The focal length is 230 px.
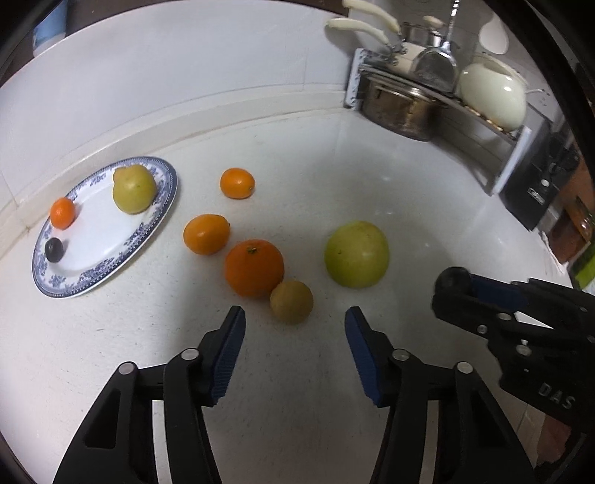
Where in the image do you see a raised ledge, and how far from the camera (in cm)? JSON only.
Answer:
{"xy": [222, 111], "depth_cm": 31.8}

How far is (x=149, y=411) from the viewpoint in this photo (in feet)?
0.180

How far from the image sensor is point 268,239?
0.193 meters

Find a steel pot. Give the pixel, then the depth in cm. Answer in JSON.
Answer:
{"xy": [402, 108], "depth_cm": 36.1}

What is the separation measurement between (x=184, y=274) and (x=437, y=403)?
0.215m

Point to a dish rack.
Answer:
[513, 156]

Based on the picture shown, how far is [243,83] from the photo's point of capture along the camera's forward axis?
0.311 meters

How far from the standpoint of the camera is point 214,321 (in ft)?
0.473

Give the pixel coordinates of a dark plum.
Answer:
[53,249]

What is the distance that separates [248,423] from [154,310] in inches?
4.02

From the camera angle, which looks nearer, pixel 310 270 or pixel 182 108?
pixel 310 270

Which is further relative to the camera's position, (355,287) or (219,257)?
(219,257)

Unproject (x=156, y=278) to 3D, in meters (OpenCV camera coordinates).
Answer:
(-0.111, 0.021, 0.158)

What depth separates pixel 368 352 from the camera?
0.080 metres

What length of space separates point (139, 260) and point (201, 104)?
0.911 feet

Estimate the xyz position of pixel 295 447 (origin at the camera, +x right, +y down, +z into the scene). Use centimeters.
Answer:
(0.0, 11.4, 9.8)

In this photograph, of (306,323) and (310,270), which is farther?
(310,270)

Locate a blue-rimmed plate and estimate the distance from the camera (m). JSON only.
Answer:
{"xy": [163, 208], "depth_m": 0.186}

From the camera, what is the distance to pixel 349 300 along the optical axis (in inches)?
6.46

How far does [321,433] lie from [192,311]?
11.8 cm

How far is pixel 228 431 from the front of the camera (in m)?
0.100

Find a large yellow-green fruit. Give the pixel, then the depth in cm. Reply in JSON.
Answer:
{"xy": [356, 258], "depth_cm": 14.4}

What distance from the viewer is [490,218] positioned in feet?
0.870
